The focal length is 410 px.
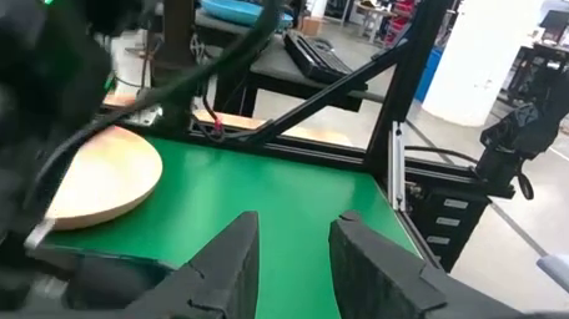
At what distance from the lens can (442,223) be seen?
2.692ft

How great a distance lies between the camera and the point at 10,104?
5.95 inches

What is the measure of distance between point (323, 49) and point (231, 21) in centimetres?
39.6

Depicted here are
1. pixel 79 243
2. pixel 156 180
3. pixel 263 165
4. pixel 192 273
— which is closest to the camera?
pixel 192 273

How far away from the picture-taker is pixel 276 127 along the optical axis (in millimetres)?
720

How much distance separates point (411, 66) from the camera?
0.680 metres

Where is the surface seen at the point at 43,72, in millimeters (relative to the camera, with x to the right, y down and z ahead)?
(-95, -34, 152)

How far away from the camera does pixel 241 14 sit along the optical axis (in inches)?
40.56

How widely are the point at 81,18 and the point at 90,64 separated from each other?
0.066 ft

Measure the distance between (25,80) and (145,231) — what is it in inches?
12.82

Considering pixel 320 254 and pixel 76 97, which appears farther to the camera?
pixel 320 254

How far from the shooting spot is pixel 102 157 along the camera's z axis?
1.803 ft

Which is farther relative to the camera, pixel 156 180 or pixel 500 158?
pixel 500 158

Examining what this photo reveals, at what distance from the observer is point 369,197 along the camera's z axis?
67.2 centimetres

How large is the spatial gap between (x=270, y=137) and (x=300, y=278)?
1.074 ft

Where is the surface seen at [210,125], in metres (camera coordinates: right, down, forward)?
(-0.135, -0.062, 0.722)

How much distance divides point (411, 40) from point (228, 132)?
1.116ft

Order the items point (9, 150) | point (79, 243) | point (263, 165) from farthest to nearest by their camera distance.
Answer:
point (263, 165)
point (79, 243)
point (9, 150)

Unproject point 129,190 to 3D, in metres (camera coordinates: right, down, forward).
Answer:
(-0.193, 0.038, 0.488)

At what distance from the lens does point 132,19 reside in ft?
0.677

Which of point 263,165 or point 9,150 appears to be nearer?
point 9,150

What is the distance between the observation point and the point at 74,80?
17.1 centimetres

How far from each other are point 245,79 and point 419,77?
50.5cm
